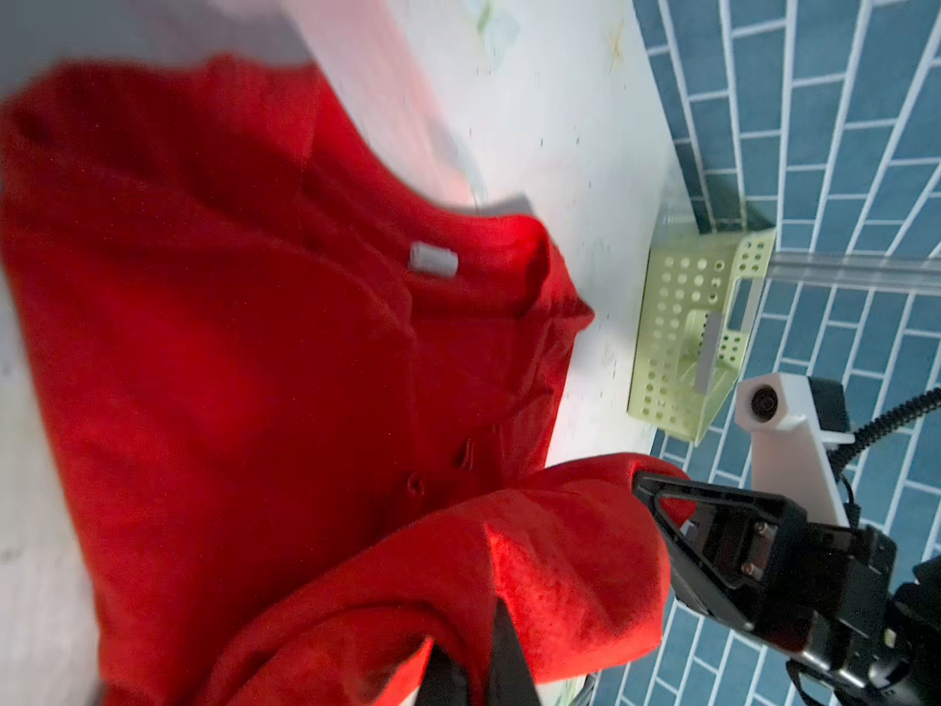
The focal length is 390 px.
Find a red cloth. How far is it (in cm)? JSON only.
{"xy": [300, 403], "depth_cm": 13.6}
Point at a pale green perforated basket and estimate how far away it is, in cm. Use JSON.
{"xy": [688, 349], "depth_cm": 42.5}
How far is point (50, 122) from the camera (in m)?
0.089
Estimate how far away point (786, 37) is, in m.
0.307
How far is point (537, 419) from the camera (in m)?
0.265
